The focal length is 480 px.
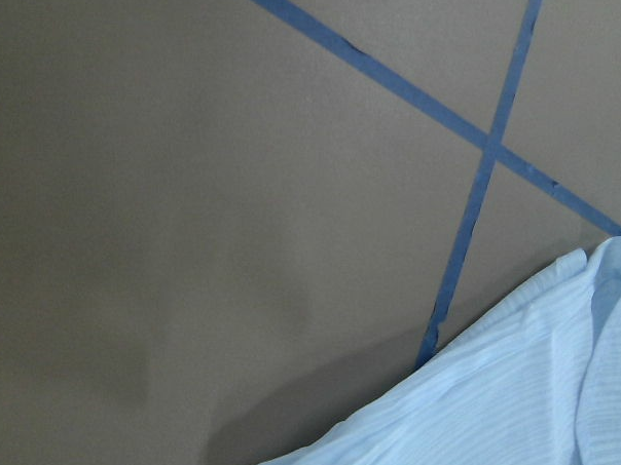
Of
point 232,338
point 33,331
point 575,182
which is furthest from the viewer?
point 575,182

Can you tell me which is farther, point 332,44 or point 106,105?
point 332,44

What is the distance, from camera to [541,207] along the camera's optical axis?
271 mm

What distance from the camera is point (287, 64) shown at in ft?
0.681

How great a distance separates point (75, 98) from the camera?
0.173 meters

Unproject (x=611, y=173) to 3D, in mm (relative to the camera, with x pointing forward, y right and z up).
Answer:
(303, 192, 37)

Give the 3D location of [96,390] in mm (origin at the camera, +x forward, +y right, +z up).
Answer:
(175, -78, -58)

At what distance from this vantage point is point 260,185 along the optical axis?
20.3 cm

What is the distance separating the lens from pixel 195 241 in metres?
0.191

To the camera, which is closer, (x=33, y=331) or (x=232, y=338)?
(x=33, y=331)

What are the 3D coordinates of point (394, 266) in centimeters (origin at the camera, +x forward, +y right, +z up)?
(22.9, 4.0, -1.6)

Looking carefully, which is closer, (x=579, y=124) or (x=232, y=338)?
(x=232, y=338)

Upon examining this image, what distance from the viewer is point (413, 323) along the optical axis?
23.3 cm

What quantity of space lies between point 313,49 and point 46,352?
0.530 feet

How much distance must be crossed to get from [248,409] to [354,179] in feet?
0.364

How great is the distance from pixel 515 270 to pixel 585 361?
75mm

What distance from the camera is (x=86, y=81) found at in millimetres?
175

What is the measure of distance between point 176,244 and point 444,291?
0.439 feet

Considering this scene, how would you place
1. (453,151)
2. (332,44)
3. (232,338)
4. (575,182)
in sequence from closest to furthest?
(232,338), (332,44), (453,151), (575,182)

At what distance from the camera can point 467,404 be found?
241 mm

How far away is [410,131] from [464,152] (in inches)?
1.37

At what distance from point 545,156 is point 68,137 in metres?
0.247

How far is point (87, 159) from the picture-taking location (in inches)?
6.88
